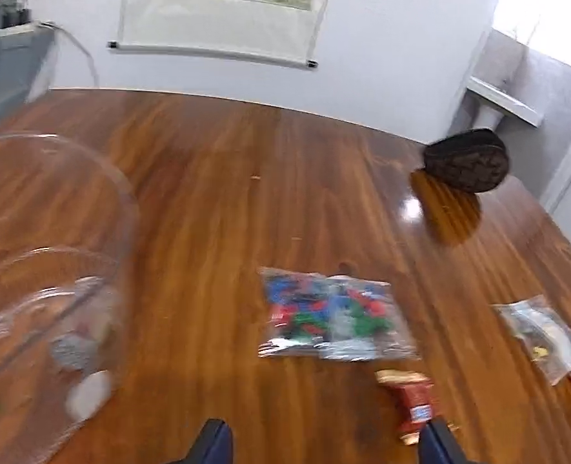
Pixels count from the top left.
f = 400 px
Point to a red foil-wrapped candy, then give the depth in meters.
Answer: [412, 401], 0.226 metres
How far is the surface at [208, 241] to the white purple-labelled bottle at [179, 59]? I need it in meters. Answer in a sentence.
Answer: There isn't a white purple-labelled bottle in this view.
Say the depth of the surface at [300, 342]. I need it in meters. Answer in a sentence.
Answer: The camera is 0.265 metres from the surface at [300, 342].
Tell me how far into the scene the surface at [410, 5] sits, measured from the camera. I need it in meters. Answer in a sentence.
Answer: I'd say 1.307 metres.
